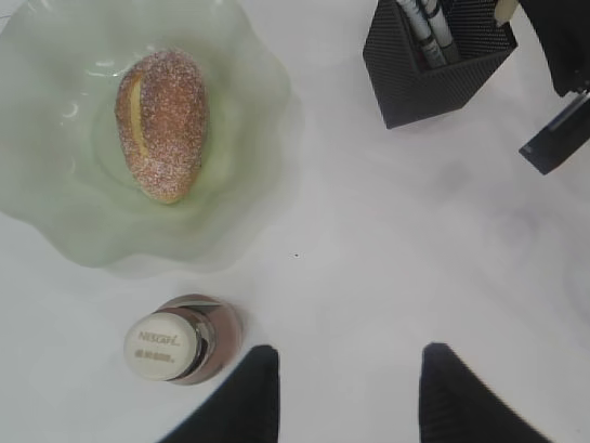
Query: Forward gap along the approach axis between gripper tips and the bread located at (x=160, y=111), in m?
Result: Around 0.275 metres
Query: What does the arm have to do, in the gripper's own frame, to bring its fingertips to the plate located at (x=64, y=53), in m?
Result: Left 0.214 metres, up 0.060 metres, forward 0.330 metres
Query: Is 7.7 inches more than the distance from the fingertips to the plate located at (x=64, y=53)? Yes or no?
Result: No
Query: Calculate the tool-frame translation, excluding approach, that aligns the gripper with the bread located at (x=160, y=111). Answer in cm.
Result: Left 12.8 centimetres, up 2.5 centimetres
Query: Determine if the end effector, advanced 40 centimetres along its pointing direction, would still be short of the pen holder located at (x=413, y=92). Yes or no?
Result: No
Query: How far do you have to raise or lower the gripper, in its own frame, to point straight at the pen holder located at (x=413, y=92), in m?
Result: Up 0.036 metres
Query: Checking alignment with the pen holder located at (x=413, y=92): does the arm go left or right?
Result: Right
